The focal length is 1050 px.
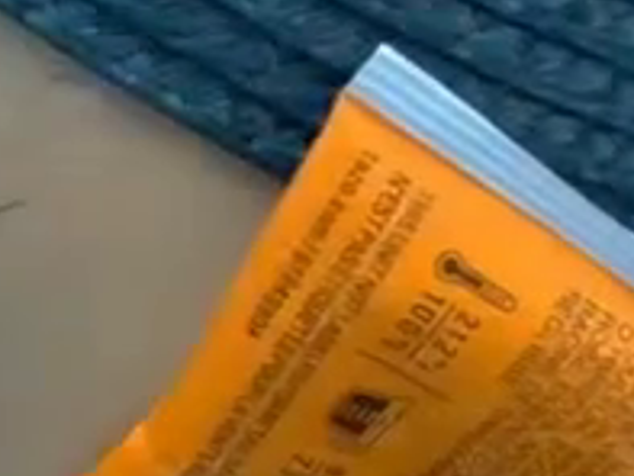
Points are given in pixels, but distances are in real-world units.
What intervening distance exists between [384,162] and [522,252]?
14 mm

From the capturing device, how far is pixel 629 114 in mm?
83

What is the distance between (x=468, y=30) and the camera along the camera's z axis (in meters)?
0.083

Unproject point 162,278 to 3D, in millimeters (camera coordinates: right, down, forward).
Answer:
(-13, 4, 92)

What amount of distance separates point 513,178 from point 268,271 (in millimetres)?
22

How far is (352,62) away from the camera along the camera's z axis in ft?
0.275

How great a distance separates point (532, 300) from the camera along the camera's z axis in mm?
87

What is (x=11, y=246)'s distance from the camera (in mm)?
92

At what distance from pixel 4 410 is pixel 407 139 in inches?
1.78

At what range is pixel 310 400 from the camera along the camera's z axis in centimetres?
9.2

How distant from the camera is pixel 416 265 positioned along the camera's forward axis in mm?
87

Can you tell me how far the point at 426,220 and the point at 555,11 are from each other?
0.019 metres

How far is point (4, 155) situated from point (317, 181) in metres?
0.026

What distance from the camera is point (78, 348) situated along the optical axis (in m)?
0.095

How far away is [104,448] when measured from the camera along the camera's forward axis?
0.318 feet

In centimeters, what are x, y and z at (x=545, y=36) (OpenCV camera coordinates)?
(1.8, -1.5, 8.2)

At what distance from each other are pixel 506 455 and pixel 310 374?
0.020 m

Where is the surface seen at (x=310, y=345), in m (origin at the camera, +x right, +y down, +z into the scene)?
(0.000, 0.009, 0.090)
